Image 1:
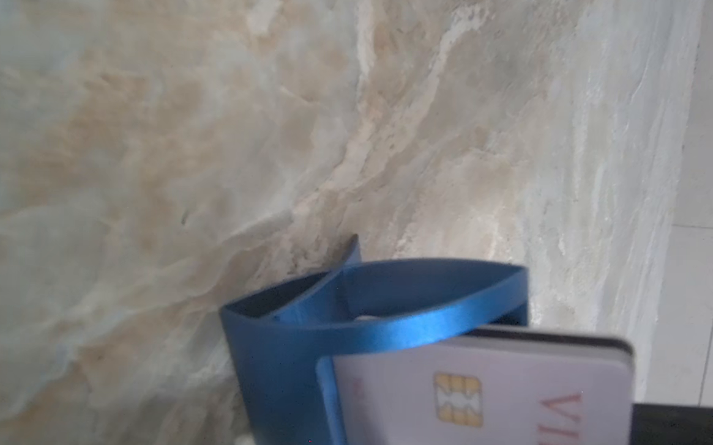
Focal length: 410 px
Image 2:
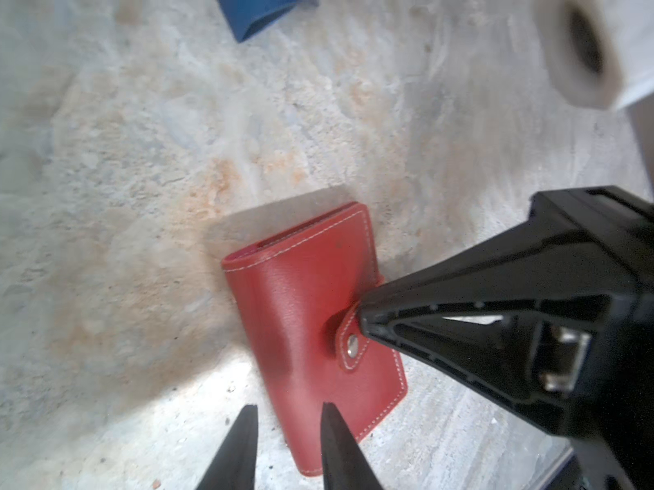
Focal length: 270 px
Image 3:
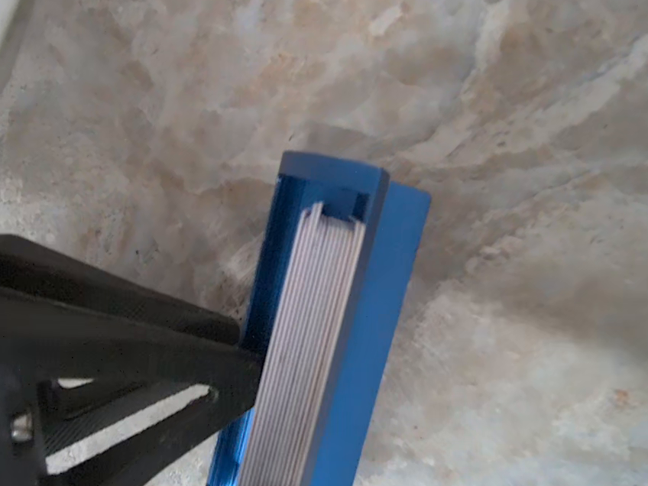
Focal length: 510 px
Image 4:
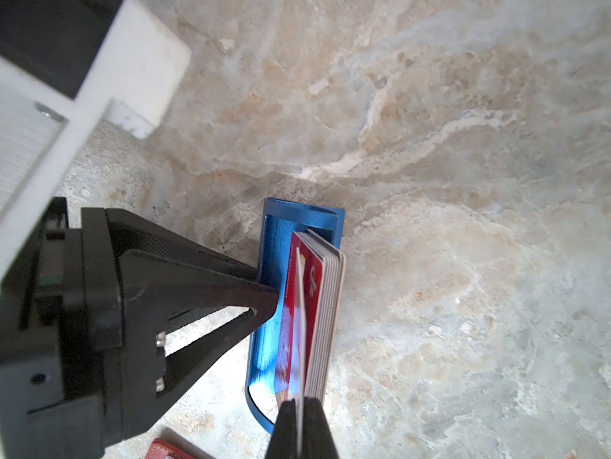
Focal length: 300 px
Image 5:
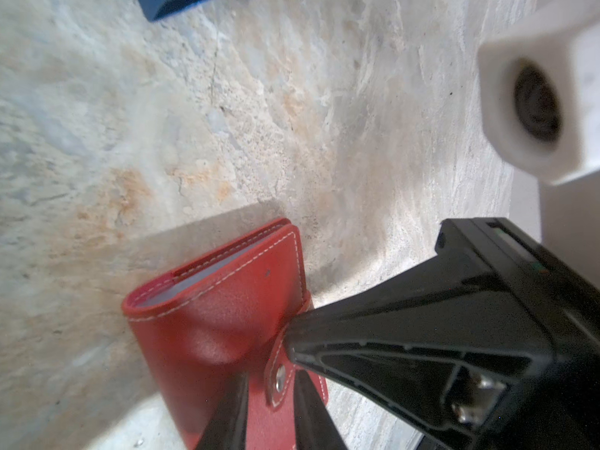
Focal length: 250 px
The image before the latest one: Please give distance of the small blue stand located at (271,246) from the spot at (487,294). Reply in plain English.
Measured in 3D, the distance from the small blue stand located at (271,246) to the spot at (487,294) is 0.120 m.
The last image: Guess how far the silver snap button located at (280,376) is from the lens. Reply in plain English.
The z-distance from the camera to the silver snap button located at (280,376) is 0.107 m.
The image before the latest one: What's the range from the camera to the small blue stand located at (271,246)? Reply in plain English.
The scene depth at the small blue stand located at (271,246) is 0.156 m.
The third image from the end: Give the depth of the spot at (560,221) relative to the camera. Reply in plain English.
The camera is separated from the spot at (560,221) by 0.142 m.
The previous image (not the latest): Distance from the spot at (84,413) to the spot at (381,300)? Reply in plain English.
A string stretched from the spot at (381,300) to the spot at (84,413) would measure 0.140 m.
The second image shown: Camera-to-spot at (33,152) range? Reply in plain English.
Looking through the camera, the spot at (33,152) is about 0.075 m away.
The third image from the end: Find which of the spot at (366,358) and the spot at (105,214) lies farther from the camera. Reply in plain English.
Looking at the spot at (366,358) and the spot at (105,214), the one further back is the spot at (105,214).
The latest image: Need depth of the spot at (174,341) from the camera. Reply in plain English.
The camera's distance to the spot at (174,341) comes out to 0.074 m.
